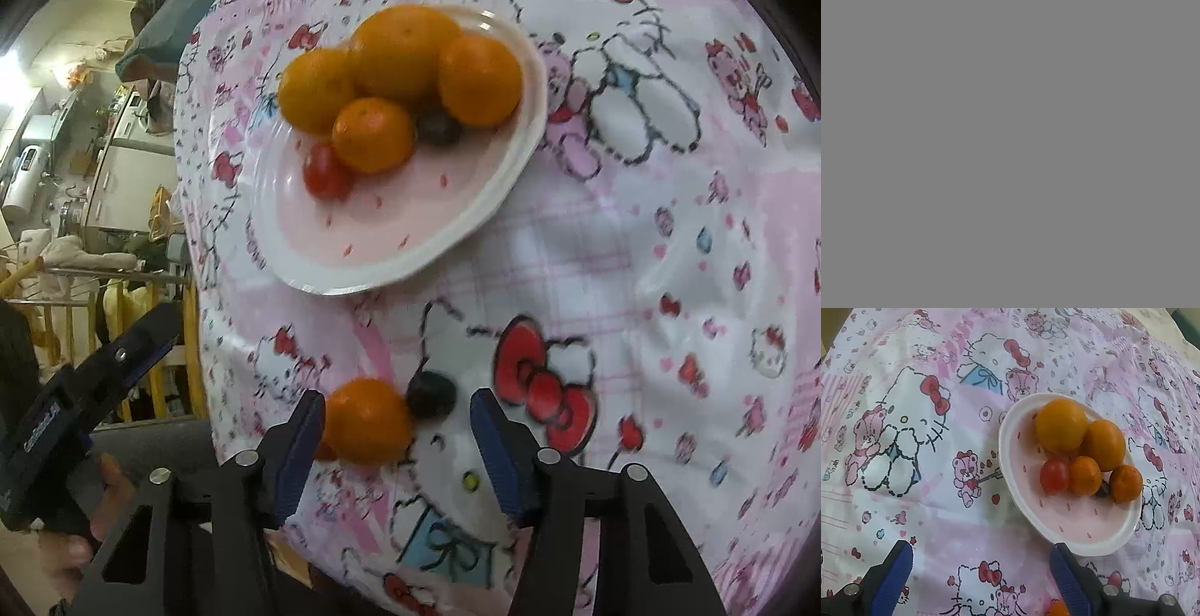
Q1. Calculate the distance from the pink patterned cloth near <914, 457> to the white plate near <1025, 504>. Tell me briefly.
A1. Estimated: 4.1 inches.

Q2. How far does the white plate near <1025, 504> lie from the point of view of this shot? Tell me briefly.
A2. Approximately 7.5 inches.

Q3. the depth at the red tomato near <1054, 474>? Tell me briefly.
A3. Depth: 8.5 inches.

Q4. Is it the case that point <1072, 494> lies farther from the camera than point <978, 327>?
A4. no

